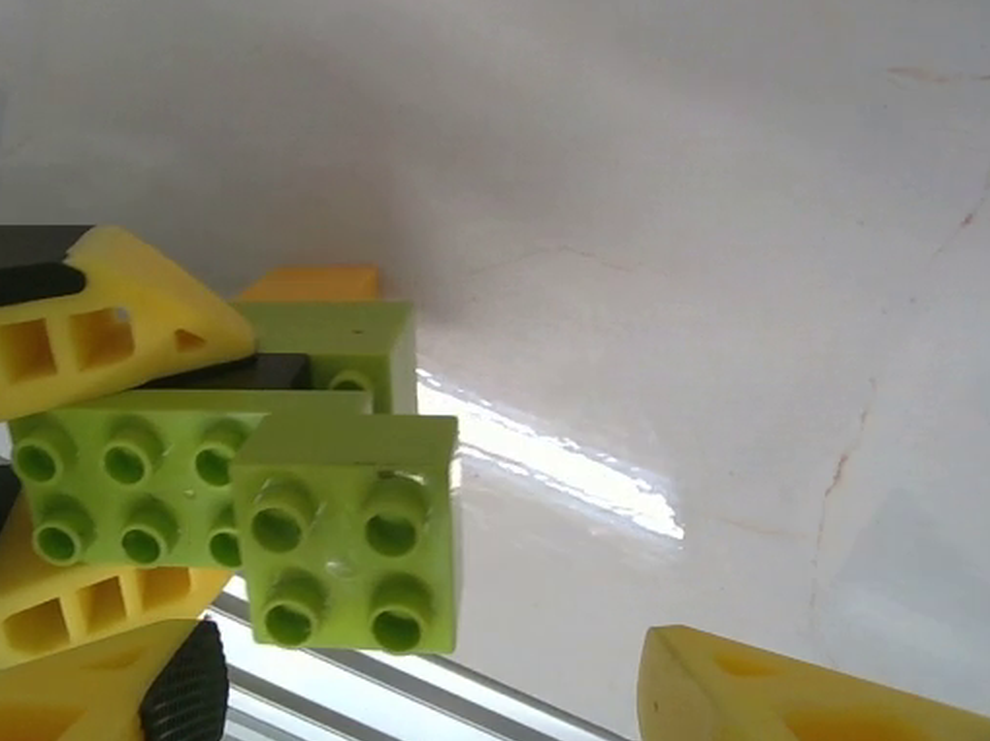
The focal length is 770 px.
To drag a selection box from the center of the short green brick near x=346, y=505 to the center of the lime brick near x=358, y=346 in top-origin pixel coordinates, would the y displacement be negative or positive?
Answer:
negative
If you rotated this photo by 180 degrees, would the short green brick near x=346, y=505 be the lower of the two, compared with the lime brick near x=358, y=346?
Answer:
no
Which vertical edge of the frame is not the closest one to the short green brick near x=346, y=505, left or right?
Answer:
right
